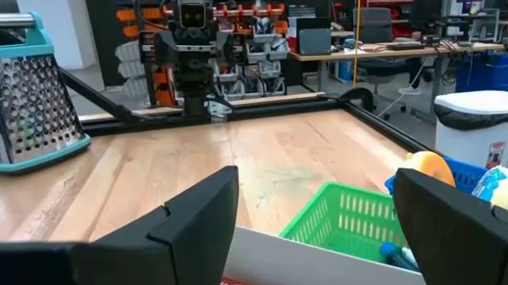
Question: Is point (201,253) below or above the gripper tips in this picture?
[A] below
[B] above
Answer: [A] below

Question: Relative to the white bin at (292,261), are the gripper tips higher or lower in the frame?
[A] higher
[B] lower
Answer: [A] higher

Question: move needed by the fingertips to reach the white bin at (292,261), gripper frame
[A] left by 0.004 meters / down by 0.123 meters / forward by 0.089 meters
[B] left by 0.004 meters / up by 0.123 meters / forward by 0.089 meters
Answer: [A] left by 0.004 meters / down by 0.123 meters / forward by 0.089 meters

